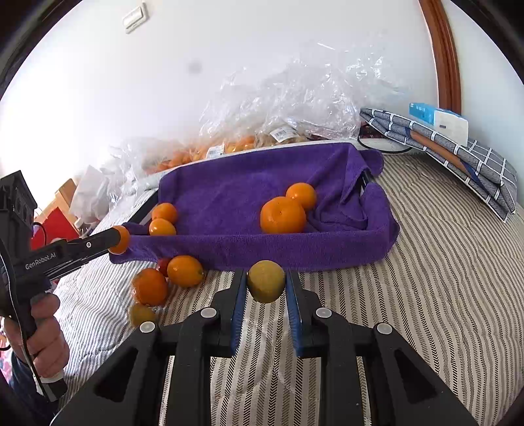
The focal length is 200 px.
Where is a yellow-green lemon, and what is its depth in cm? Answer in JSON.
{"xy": [265, 281], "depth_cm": 10.7}
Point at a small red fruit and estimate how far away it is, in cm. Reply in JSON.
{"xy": [163, 264], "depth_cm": 19.0}
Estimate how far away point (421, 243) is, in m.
0.153
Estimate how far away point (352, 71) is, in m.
0.231
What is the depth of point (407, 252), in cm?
15.0
